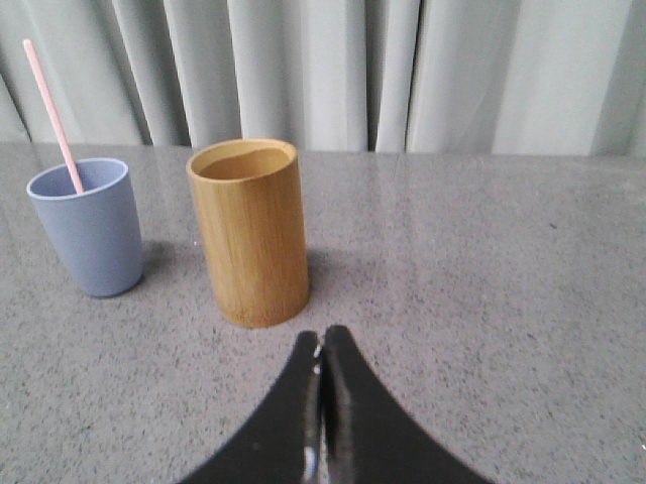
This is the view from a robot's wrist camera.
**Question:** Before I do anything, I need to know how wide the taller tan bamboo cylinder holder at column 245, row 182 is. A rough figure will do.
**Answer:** 7 centimetres.

